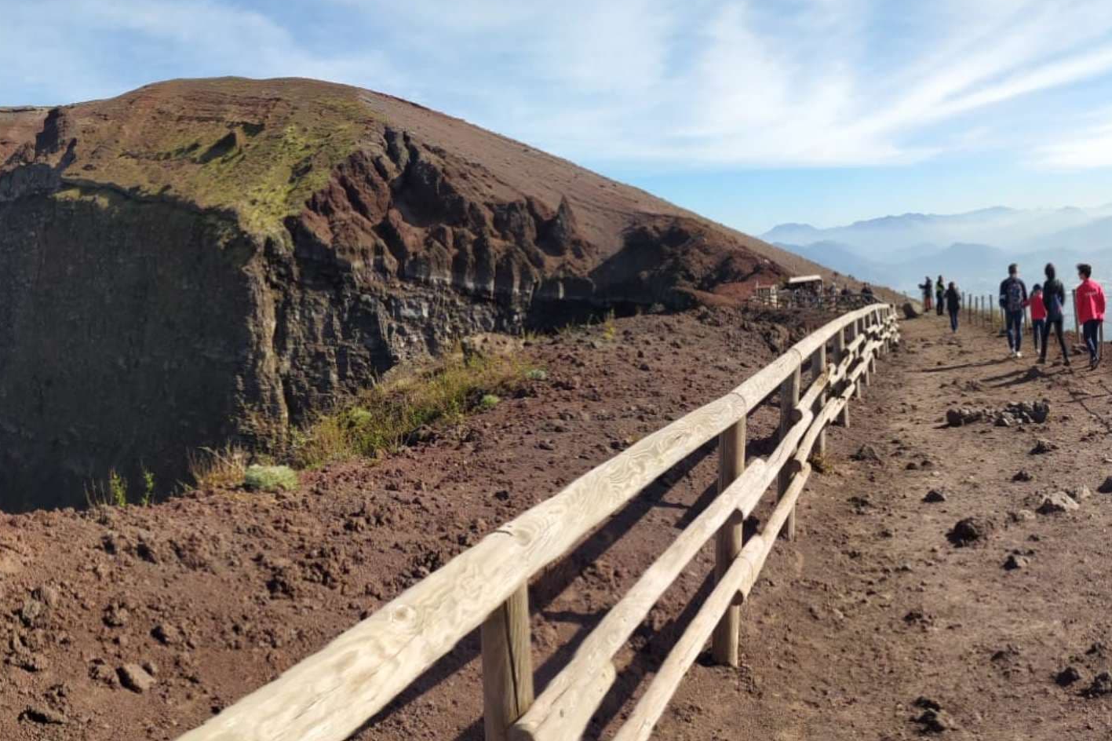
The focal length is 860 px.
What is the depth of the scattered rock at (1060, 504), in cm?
690.2
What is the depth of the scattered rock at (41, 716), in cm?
337.1
